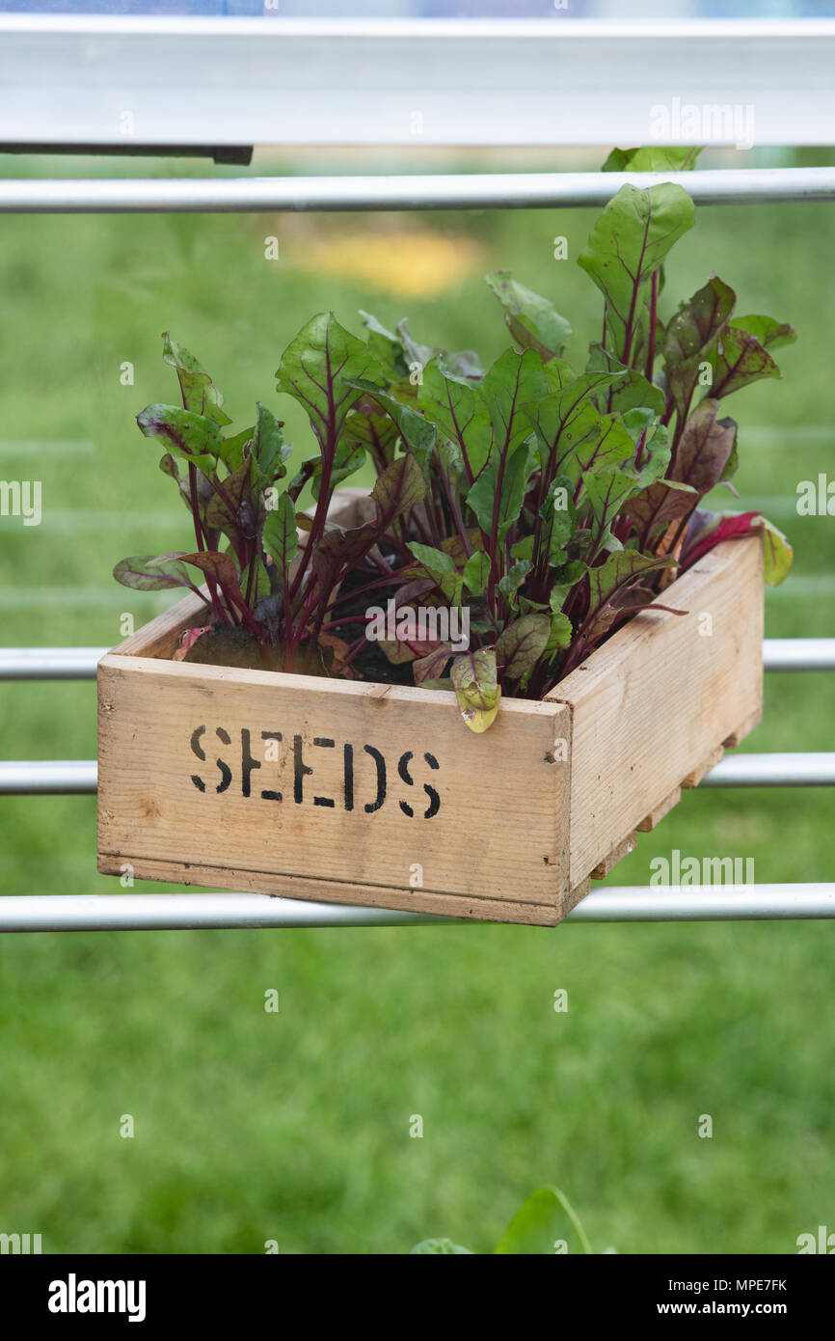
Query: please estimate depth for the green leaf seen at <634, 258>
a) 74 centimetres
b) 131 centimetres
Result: b
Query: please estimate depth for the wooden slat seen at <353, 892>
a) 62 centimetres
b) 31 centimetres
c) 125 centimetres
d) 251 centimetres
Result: c
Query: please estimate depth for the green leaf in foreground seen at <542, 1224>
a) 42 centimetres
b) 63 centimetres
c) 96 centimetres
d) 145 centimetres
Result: d
